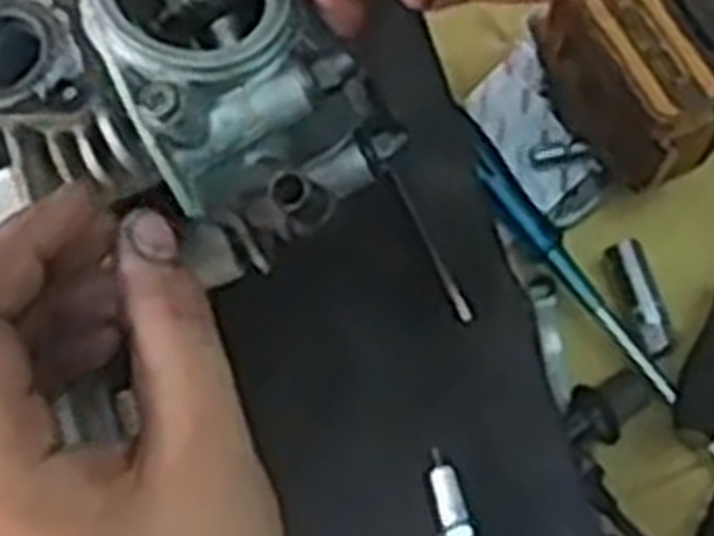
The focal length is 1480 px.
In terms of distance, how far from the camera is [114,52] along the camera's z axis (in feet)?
1.342

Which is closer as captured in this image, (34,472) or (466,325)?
(34,472)

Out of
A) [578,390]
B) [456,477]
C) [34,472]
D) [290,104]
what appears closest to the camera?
[34,472]

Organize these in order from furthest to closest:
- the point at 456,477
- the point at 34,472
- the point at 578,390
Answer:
the point at 578,390, the point at 456,477, the point at 34,472

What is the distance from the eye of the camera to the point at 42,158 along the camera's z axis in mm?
424

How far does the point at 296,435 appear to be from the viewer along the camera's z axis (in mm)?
626

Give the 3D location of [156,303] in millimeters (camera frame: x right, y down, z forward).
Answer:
(-47, 8, 356)

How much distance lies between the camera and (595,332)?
77.4cm

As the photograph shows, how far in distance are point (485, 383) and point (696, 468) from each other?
0.596ft

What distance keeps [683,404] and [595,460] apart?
56 mm

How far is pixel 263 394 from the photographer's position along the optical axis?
2.074 feet

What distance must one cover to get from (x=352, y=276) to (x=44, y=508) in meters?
0.317

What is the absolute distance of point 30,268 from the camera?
0.357 meters

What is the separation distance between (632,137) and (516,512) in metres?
0.240

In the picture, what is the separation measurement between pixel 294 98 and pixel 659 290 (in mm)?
413

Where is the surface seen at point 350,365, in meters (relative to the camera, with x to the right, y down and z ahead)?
(-0.002, 0.041, 0.634)

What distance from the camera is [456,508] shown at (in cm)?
57.9

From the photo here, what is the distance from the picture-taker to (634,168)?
2.487 feet

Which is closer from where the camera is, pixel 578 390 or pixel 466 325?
pixel 466 325

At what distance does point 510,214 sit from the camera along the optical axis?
2.567 ft

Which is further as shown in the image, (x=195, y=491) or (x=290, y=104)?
(x=290, y=104)

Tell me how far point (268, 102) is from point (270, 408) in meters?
0.235

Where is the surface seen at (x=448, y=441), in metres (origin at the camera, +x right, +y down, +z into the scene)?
(0.038, 0.072, 0.614)
